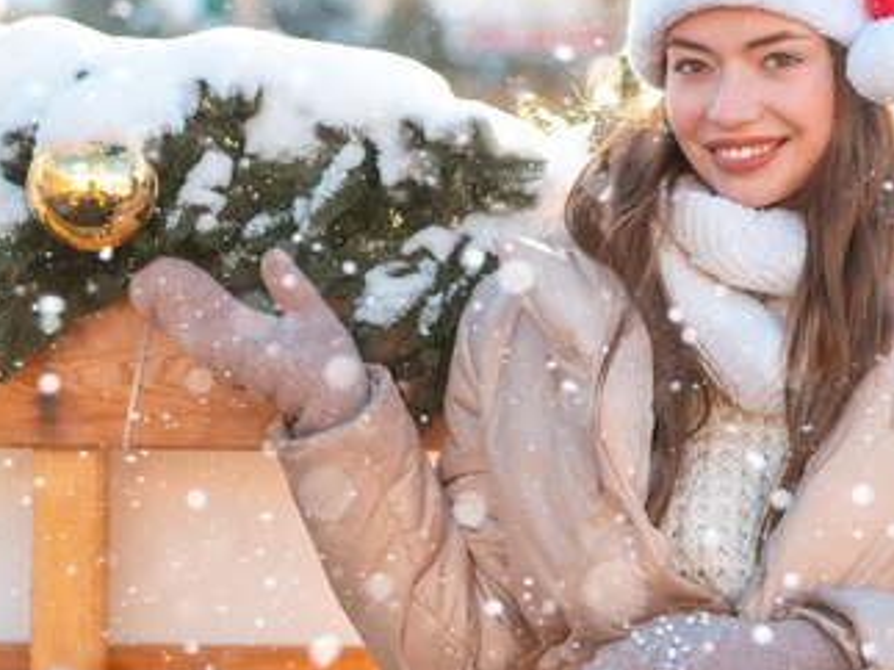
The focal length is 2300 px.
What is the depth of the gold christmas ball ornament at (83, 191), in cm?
321.1
